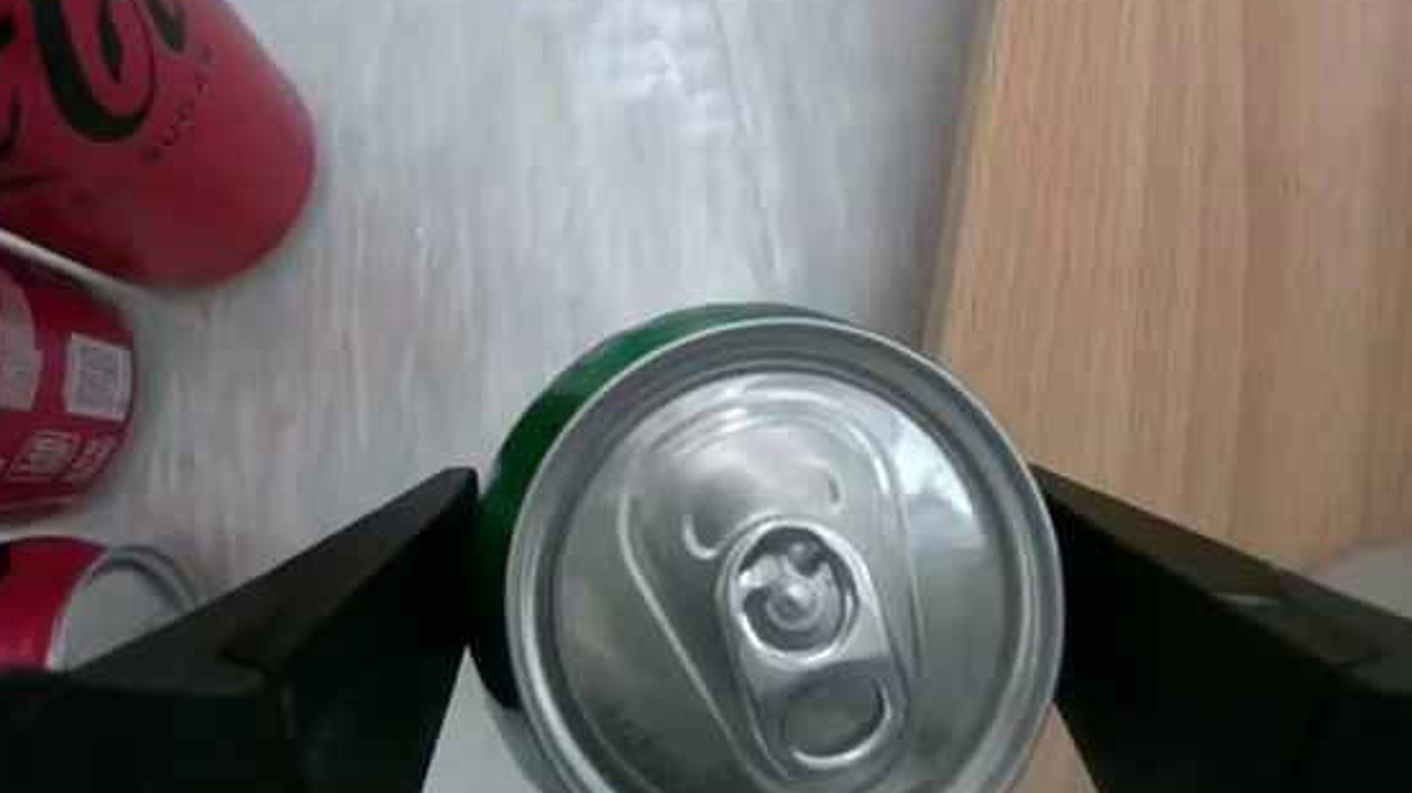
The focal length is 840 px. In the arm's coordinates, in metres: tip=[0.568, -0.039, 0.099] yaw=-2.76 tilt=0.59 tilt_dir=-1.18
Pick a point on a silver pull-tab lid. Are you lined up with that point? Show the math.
Silver pull-tab lid: at (781, 571)
Where the gripper would land: (740, 523)
Error right in the picture ≈ 0.001 m
Error up in the picture ≈ -0.006 m
Picture right, in the arm's axes = (cos(yaw), sin(yaw)) = (cos(-2.76), sin(-2.76)) = (-0.928, -0.372)
Picture up, in the arm's axes = (-sin(yaw), cos(yaw)) = (0.372, -0.928)
Move = error right · picture right + error up · picture up = 0.001 · (-0.928, -0.372) + (-0.006) · (0.372, -0.928) = (-0.003, 0.005) m
New position = tip + move = (0.568, -0.039) + (-0.003, 0.005) = (0.565, -0.034) m
Distance to move = √((-0.003)² + 0.005²) = 0.006 m
Lined up (within 0.02 m)? 0.006 < 0.02, so yes
